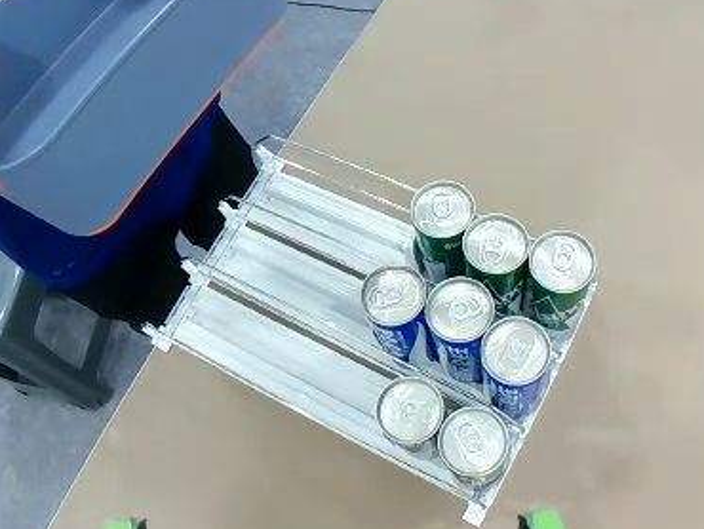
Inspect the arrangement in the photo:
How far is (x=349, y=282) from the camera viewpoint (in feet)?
2.234

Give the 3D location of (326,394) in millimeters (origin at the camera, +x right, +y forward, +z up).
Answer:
(-24, 640, -123)

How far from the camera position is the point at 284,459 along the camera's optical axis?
62.8 cm

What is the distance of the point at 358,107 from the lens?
770 mm

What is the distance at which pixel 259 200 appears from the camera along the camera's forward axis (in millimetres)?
739

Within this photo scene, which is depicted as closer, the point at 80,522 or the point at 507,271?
the point at 507,271

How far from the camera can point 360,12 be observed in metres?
2.093

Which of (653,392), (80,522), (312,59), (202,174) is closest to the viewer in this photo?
(653,392)

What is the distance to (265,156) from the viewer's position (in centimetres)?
74.6

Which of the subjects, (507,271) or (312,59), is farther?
(312,59)

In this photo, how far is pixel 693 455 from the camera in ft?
1.817

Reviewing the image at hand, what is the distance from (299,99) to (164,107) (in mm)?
1548

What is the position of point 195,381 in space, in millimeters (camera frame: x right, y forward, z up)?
(-160, 676, -118)

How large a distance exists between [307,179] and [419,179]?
123 millimetres

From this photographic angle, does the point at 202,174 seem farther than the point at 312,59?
No

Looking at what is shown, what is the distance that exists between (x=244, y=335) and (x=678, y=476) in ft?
1.447

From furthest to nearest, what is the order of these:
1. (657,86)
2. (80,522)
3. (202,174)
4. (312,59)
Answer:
(312,59), (202,174), (657,86), (80,522)

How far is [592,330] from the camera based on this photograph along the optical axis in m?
0.619

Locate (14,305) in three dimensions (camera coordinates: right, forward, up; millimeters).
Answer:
(-734, 1364, -80)

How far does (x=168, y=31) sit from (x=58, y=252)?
15.86 inches

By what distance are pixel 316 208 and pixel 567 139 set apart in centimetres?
27.9

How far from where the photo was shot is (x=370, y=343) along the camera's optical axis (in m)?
0.652

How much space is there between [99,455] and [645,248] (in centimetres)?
59.8
